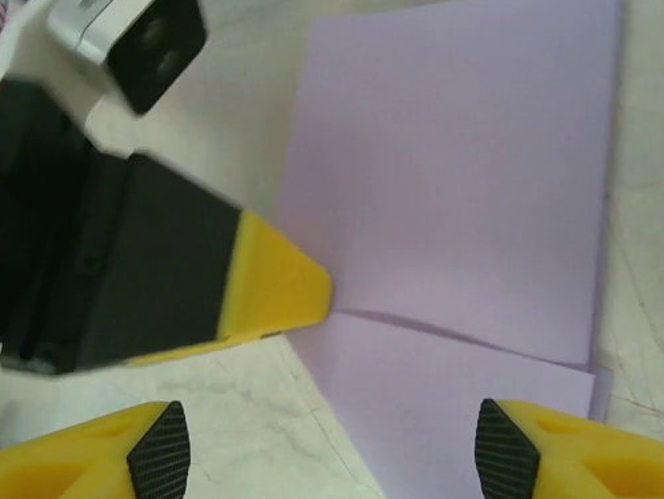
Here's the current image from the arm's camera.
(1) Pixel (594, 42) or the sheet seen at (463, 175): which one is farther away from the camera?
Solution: the sheet seen at (463, 175)
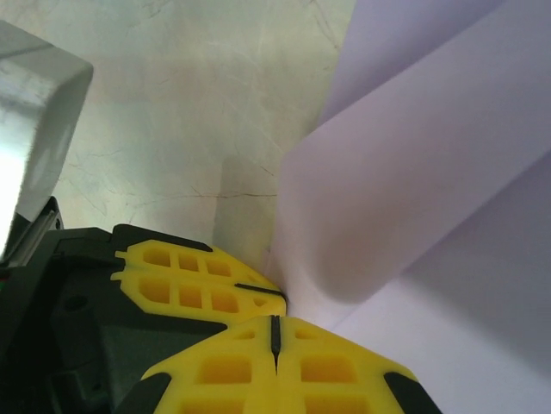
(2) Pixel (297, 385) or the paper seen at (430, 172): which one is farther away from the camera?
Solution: the paper seen at (430, 172)
